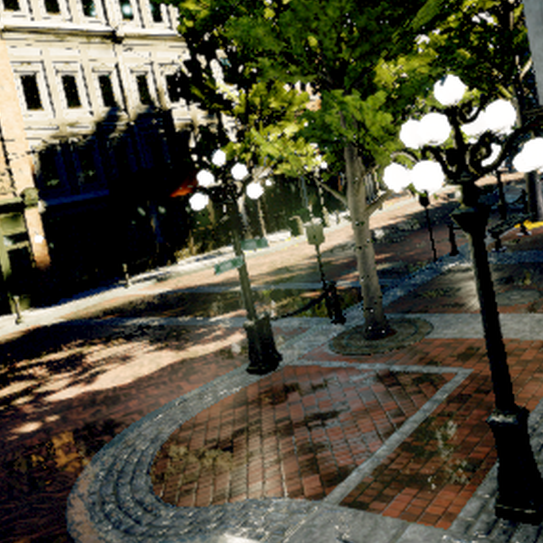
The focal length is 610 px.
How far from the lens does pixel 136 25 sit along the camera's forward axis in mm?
27265

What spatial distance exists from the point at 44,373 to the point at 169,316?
389 cm

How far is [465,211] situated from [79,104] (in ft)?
76.9

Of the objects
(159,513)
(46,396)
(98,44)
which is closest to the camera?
(159,513)

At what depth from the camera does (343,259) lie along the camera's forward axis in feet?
67.2

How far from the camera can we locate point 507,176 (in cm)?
3817

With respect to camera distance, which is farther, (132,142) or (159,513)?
(132,142)

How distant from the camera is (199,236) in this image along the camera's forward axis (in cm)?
2961

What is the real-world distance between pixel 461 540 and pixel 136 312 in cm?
1505

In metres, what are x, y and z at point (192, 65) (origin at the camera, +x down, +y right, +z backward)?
(-8.74, -3.28, -25.67)

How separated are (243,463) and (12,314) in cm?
1736

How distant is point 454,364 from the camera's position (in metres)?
8.79

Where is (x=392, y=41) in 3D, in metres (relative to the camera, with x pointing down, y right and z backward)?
(-3.68, 1.94, -9.25)

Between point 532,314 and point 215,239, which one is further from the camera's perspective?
point 215,239

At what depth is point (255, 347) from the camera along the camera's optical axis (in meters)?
10.3

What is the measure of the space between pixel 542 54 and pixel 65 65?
833 inches

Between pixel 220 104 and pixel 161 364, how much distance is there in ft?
48.7

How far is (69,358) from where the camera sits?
49.8 feet

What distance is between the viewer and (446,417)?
23.8ft

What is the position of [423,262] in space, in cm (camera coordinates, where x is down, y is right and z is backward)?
(-27, 433, -1694)

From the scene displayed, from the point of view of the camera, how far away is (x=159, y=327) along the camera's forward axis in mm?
16232

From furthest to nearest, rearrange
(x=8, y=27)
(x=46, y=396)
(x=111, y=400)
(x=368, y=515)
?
(x=8, y=27)
(x=46, y=396)
(x=111, y=400)
(x=368, y=515)

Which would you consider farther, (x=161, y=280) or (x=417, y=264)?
(x=161, y=280)
